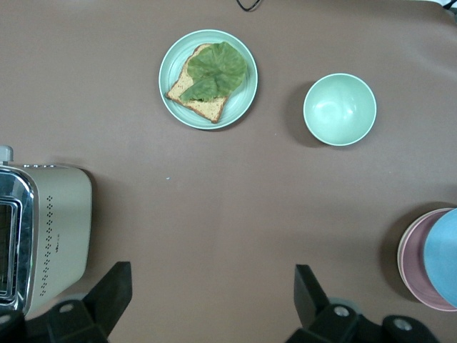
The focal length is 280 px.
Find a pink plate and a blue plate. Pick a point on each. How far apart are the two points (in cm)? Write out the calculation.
Pink plate: pixel (410, 256), depth: about 52.4 cm
Blue plate: pixel (240, 100), depth: about 56.6 cm
Difference in the image plane: about 44.7 cm
Depth difference = 56.6 - 52.4 = 4.2 cm
Straight-line distance = sqrt(difference in the image plane^2 + depth difference^2) = sqrt(44.7^2 + 4.2^2) = 44.9 cm
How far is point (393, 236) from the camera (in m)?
0.564
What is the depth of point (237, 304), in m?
0.582
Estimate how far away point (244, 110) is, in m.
0.553
